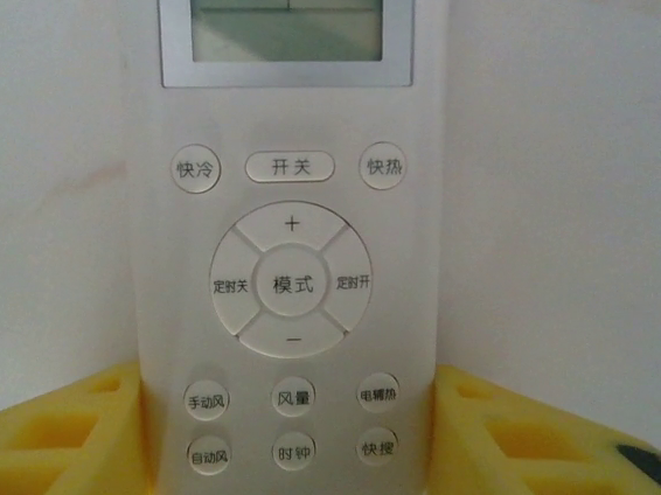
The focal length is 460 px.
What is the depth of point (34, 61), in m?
0.086
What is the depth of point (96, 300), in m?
0.095
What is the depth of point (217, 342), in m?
0.075
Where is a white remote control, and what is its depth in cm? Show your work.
Position in the image: (285, 63)
Edges: (132, 226), (438, 226)
Size in the image = 438 − 132 = 306 px
True size ≈ 4.9 cm
Depth = focal length × true size / size in the image = 460 × 4.9 / 306 = 7.4 cm
